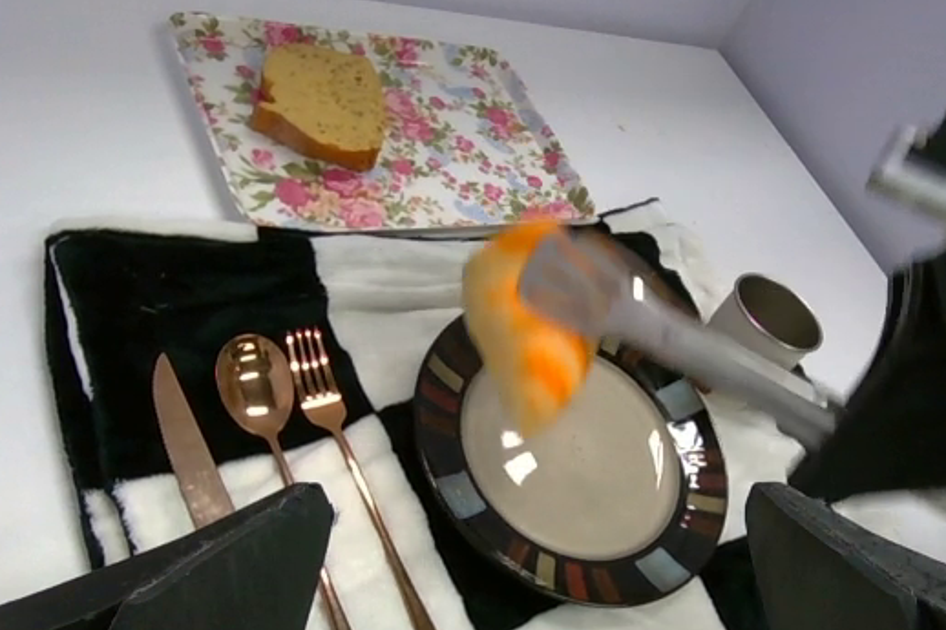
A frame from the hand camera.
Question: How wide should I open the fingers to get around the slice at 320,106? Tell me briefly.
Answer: The slice at 320,106 has a width of 8.6cm.

